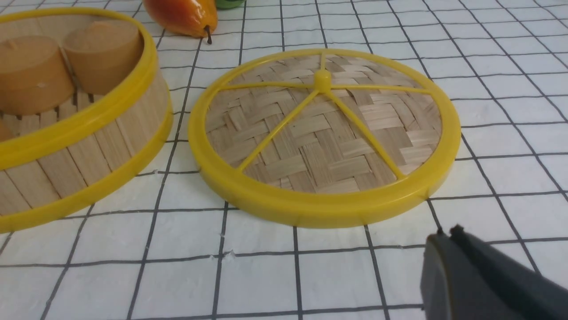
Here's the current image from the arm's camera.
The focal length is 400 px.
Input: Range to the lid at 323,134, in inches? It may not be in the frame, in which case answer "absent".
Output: 11.5 inches
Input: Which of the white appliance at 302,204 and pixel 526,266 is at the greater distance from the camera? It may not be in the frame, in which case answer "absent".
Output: absent
